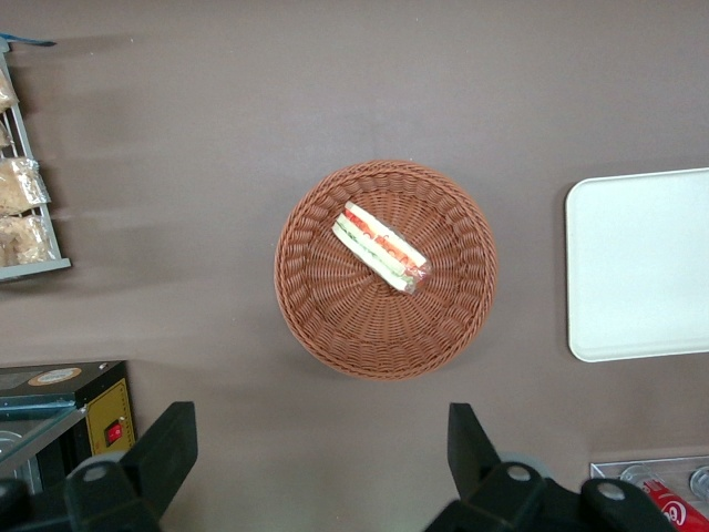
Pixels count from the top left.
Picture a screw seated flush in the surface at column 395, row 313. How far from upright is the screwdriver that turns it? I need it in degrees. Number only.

3

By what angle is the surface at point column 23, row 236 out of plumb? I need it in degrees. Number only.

70

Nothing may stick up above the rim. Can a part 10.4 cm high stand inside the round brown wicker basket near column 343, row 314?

no

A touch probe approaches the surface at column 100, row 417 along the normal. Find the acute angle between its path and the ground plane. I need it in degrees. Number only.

1

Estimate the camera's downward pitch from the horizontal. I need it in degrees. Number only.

83

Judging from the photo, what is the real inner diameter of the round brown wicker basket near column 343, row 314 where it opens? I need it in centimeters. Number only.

27.4

